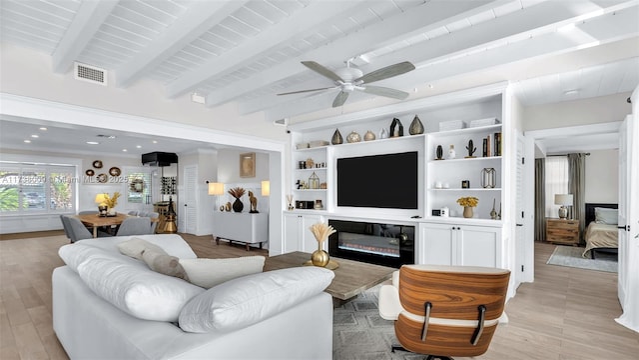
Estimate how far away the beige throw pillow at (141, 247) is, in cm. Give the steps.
Opposite edges: (123, 240), (166, 254)
Real span ≈ 35.0 cm
Span in the image = √((166 - 123)² + (254 - 240)²) = 45 px
Focal length ≈ 320 px
Distance from the camera = focal length · real span / span in the image = 320 · 35.0 / 45 = 248.9 cm
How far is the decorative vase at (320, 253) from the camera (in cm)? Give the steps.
Opposite edges: (320, 241), (320, 267)
Real span ≈ 24.5 cm
Span in the image = 267 - 241 = 26 px
Distance from the camera = focal length · real span / span in the image = 320 · 24.5 / 26 = 301.5 cm
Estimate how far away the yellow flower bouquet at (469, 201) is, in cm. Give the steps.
Opposite edges: (456, 201), (478, 201)
Real span ≈ 27.8 cm
Span in the image = 478 - 456 = 22 px
Distance from the camera = focal length · real span / span in the image = 320 · 27.8 / 22 = 404.4 cm
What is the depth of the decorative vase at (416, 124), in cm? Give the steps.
Opposite edges: (416, 115), (416, 135)
Real span ≈ 27.9 cm
Span in the image = 135 - 115 = 20 px
Distance from the camera = focal length · real span / span in the image = 320 · 27.9 / 20 = 446.4 cm
